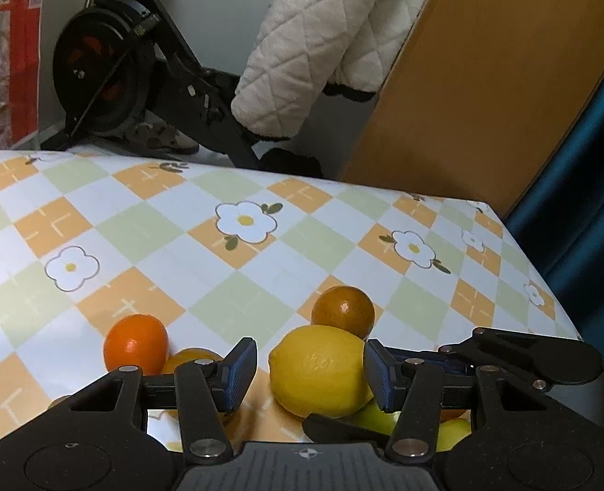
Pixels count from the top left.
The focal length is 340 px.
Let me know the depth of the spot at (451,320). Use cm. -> The depth is 30.0 centimeters.
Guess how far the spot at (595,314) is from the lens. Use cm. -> Looks like 41.6 centimeters.
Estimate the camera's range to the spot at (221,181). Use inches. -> Maybe 13.4 inches.
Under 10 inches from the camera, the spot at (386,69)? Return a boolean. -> false
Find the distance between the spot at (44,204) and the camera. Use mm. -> Around 239 millimeters.
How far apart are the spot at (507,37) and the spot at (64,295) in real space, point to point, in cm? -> Straight line: 61.7 centimeters.
